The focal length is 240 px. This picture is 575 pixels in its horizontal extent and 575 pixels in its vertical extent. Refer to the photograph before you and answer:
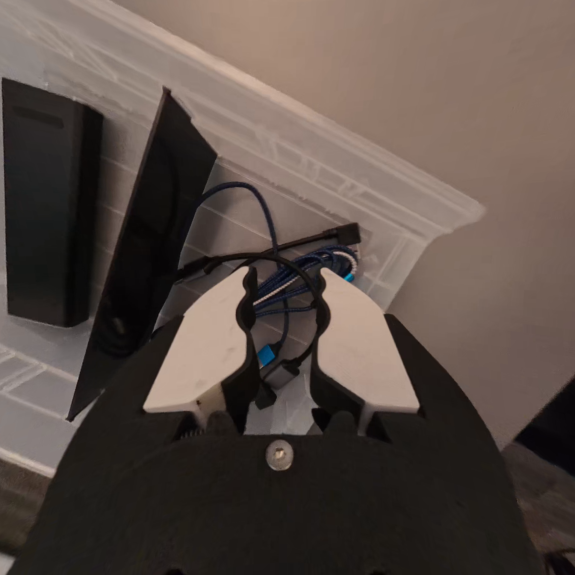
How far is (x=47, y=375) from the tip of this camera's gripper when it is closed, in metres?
0.184

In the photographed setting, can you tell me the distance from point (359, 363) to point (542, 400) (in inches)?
10.36

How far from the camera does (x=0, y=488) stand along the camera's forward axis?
1.386m

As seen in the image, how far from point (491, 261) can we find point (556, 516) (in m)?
1.956

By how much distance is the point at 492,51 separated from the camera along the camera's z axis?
0.155m

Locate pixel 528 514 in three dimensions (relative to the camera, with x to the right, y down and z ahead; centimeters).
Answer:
(121.7, 114.8, 122.0)

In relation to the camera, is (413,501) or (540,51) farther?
(540,51)

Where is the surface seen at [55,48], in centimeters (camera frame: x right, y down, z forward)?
(-12.1, -12.4, 12.6)

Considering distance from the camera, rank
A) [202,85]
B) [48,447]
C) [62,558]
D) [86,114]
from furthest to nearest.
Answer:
[86,114] → [48,447] → [202,85] → [62,558]

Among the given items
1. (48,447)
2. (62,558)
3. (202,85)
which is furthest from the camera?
(48,447)

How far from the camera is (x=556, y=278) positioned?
0.188 m

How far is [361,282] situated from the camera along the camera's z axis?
0.579 ft

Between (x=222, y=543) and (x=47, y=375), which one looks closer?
(x=222, y=543)

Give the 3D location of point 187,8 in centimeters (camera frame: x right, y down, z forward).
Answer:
(-6.5, -18.3, 15.8)

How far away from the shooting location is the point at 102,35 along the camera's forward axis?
0.299 ft

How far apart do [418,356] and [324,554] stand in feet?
0.184

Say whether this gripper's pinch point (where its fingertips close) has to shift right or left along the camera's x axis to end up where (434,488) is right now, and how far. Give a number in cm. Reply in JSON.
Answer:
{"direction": "right", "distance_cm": 2.8}

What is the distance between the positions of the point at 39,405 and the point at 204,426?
0.534 feet

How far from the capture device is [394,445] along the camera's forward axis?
0.055 m

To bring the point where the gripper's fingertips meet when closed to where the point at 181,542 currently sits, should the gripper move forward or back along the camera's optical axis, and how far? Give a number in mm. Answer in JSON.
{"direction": "back", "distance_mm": 104}

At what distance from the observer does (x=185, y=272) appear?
0.191 m

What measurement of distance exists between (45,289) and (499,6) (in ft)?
1.188

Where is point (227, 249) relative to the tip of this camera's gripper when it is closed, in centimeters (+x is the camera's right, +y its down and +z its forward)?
(-4.8, -2.2, 5.1)

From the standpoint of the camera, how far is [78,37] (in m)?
0.102

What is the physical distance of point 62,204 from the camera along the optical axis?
168 millimetres

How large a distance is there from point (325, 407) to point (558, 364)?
0.845ft

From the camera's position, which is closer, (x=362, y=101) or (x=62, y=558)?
(x=62, y=558)
